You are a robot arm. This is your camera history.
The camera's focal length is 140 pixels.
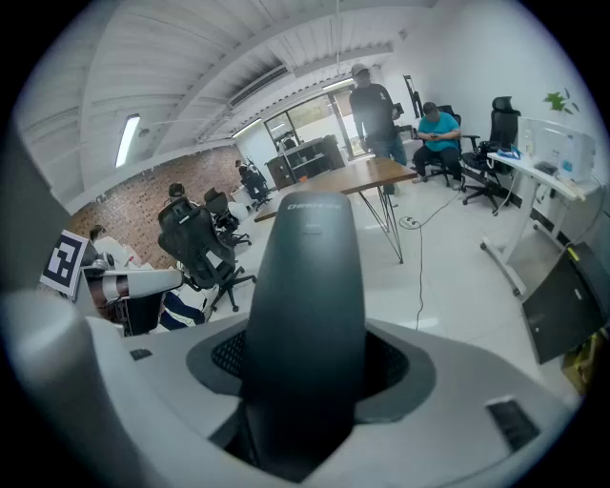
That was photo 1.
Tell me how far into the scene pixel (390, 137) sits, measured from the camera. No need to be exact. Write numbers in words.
One hundred twenty-five centimetres.

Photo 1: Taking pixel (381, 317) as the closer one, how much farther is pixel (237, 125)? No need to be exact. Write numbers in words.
Three hundred six centimetres.

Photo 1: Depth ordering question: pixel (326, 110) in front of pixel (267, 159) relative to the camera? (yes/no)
Yes.

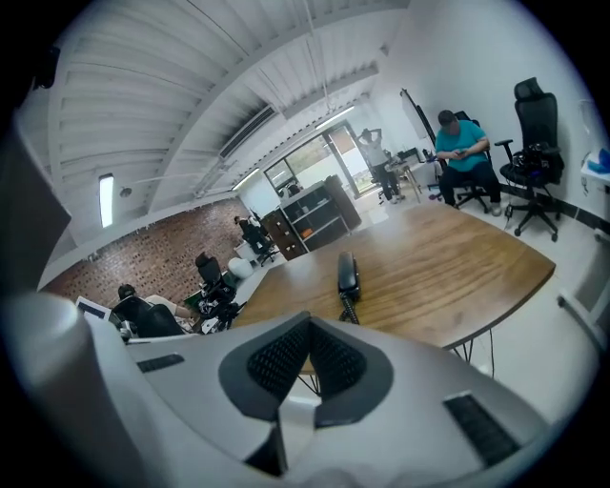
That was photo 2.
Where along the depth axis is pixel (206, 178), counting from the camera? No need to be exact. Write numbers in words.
Two hundred ninety-two centimetres.

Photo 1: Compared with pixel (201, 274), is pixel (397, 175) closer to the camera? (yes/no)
Yes.

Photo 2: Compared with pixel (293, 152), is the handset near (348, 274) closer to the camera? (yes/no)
Yes.

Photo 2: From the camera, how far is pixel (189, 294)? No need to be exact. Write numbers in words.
Two hundred forty-two centimetres.

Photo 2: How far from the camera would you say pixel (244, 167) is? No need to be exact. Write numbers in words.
Four hundred five centimetres.

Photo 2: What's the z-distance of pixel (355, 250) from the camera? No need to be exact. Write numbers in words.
Fifty-four centimetres.

